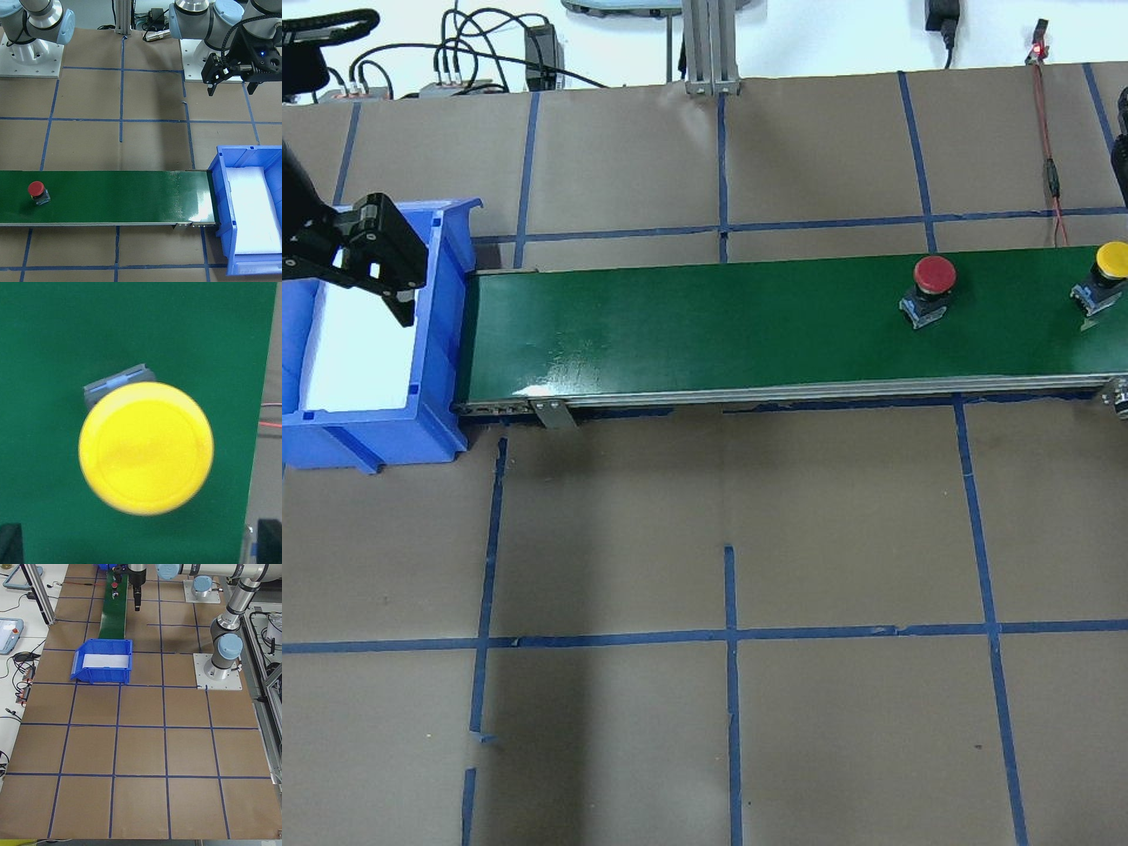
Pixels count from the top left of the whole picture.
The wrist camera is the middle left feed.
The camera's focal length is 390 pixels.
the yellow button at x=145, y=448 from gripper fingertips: 4 cm
